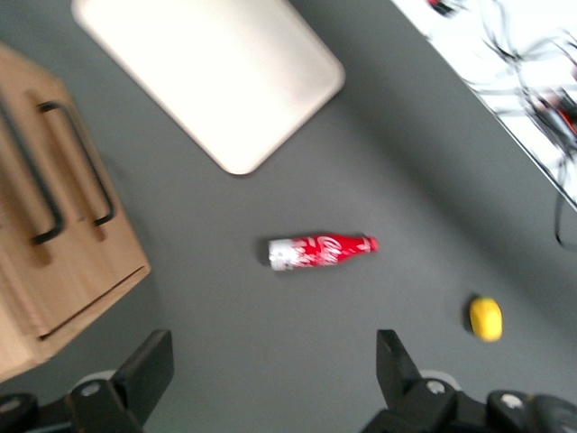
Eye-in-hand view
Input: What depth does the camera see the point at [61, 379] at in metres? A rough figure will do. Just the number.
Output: 0.60
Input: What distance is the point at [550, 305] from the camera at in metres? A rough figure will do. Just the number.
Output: 0.72
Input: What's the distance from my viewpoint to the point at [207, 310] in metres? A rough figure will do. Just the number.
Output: 0.62
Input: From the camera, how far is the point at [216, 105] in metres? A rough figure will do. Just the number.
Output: 0.59
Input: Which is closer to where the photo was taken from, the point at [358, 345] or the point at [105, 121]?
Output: point at [105, 121]
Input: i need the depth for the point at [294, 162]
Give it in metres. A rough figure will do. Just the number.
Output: 0.62
